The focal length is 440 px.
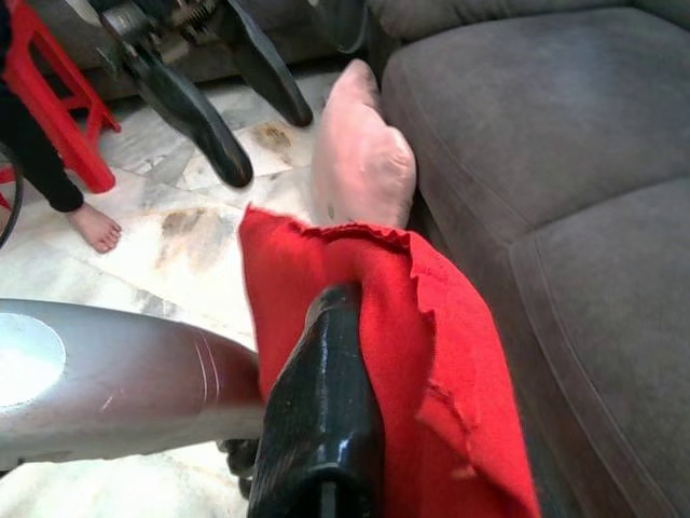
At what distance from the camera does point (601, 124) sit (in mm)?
619

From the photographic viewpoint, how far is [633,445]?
42.1cm

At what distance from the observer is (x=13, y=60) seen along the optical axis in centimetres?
101.5

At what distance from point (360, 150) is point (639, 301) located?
57.9cm

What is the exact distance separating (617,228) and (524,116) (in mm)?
228

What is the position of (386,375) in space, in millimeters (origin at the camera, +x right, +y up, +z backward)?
(6, -18, -64)

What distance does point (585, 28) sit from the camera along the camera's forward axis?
0.848 meters

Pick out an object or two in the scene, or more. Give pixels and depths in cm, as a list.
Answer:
- red stool (42, 86): 107.8 cm

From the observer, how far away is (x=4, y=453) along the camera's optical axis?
22.3cm

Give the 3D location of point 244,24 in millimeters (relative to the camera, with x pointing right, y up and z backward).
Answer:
(-55, 125, -236)

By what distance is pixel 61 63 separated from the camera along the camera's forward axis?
1280mm

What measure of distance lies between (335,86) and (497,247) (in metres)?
0.604

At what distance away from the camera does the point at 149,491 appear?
79.6cm

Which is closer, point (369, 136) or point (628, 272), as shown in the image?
point (628, 272)

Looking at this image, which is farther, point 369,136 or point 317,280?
point 369,136

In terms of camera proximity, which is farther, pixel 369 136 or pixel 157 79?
pixel 369 136

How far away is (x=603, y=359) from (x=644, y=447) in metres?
0.086

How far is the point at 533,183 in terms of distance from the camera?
59.8cm
